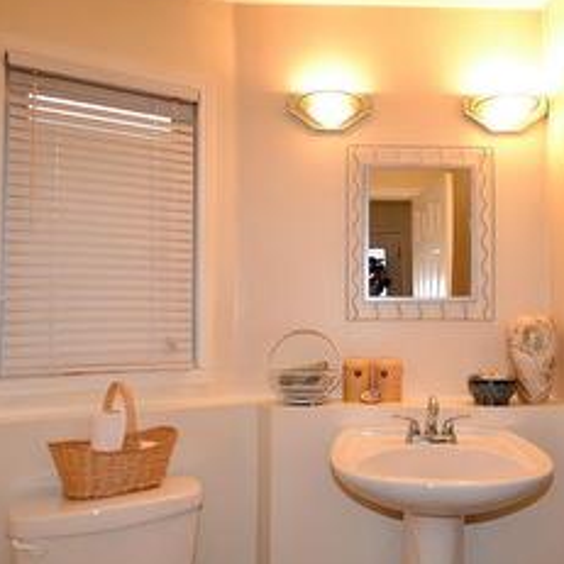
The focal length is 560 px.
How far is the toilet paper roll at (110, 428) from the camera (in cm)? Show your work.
Edge pixels: (108, 410), (108, 452)
Physical size ≈ 11.0 cm
Apparent size = 452 - 410 = 42 px
Depth = focal length · physical size / apparent size = 560 · 11.0 / 42 = 146.7 cm
